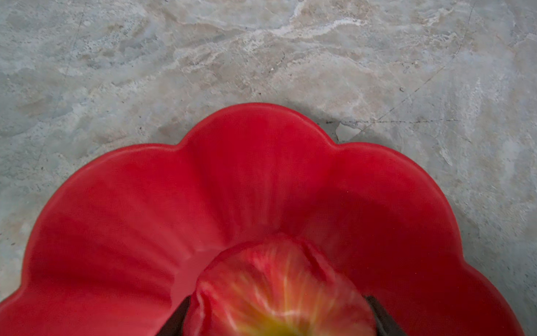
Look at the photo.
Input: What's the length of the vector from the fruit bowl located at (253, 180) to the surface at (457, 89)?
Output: roughly 205 mm
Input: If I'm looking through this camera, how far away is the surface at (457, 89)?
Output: Roughly 217 mm.
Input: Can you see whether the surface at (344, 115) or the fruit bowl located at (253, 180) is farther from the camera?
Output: The surface at (344, 115), by depth.
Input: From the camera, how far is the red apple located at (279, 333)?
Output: Around 67 mm.
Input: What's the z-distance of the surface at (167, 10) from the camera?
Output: Somewhere near 221 mm.
